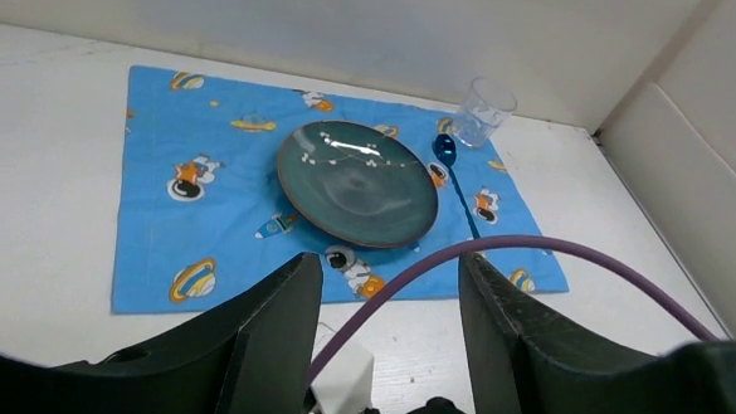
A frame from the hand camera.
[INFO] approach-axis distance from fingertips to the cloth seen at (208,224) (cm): 23.2
